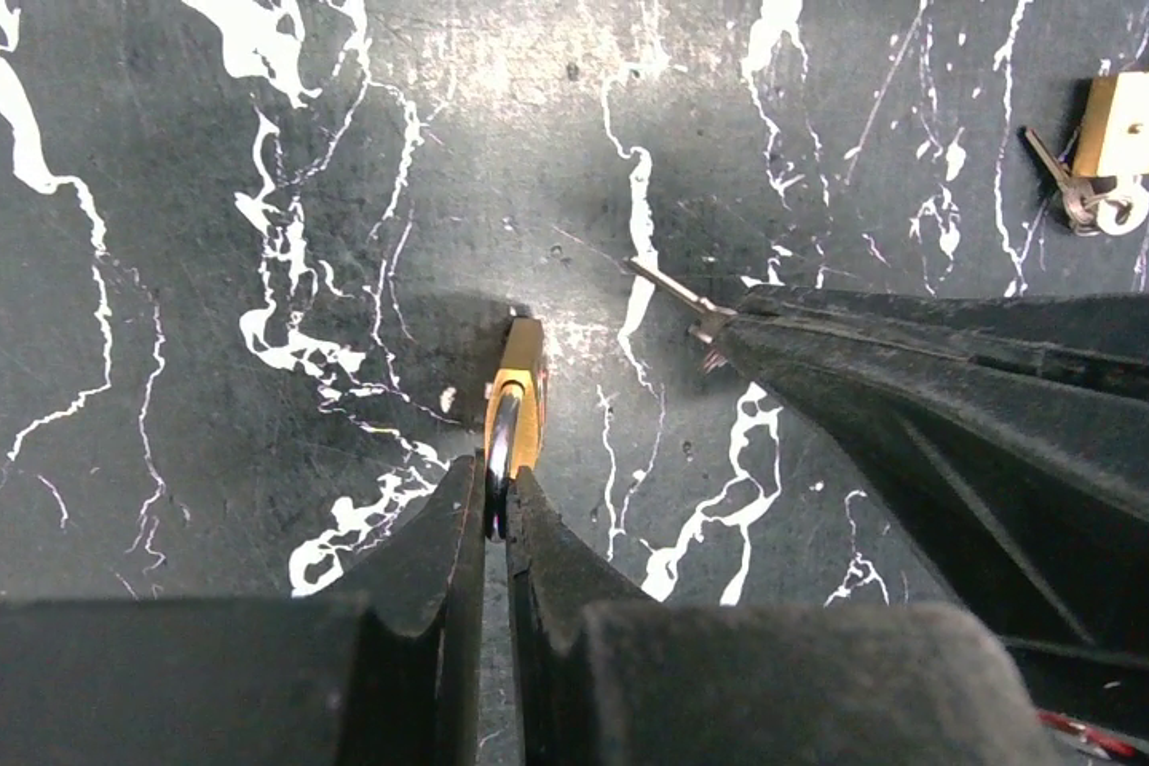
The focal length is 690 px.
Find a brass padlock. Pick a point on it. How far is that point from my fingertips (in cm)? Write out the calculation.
Where the fingertips would meet: pixel (495, 471), depth: about 14.9 cm
Brass padlock: pixel (1141, 102), depth: about 18.1 cm
Forward = object depth - fingertip depth = 18.1 - 14.9 = 3.2 cm
Right of the fingertips: about 17.1 cm
Down from the fingertips: about -9.4 cm
Straight-line distance = sqrt(forward^2 + right^2 + down^2) = sqrt(3.2^2 + 17.1^2 + (-9.4)^2) = 19.8 cm
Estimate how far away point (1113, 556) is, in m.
0.106
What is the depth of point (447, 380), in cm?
18.6
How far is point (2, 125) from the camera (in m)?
0.149
